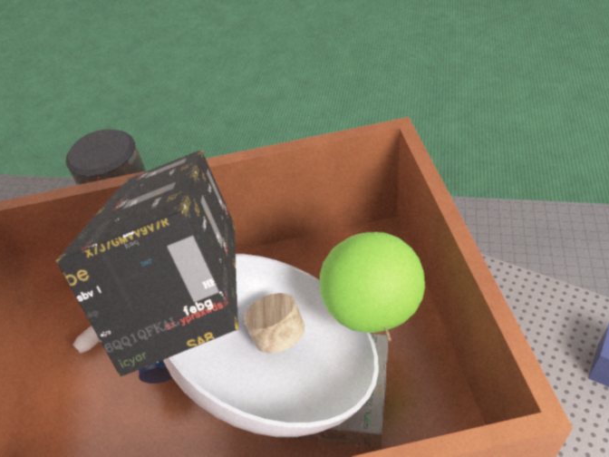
Is the bowl at <285, 377> farther from the camera than the box at <157, 266>, or is it the other way around? -> bowl
Is the distance from the camera to the spot at <373, 216> greater than the distance to the cylinder at <275, 323>? (Y/N) -> Y
what depth is the spot at <99, 7> at
Measure in centimeters. -> 239.4
Say the depth of the spot at <548, 306>. Measure in centimeters. -> 52.4
Which one is farther, camera-wise: the spot at <316, 162> or the spot at <403, 49>? -> spot at <403, 49>
Now find how far the cylinder at <275, 323> is from the bowl at <285, 377>. Measure in centimeters. -> 4.6
At what distance from the camera does the spot at <134, 423> appear, in centimeters? -> 48.5
what is distance of the spot at <368, 448> to the camera
Measure in centimeters. -> 45.2
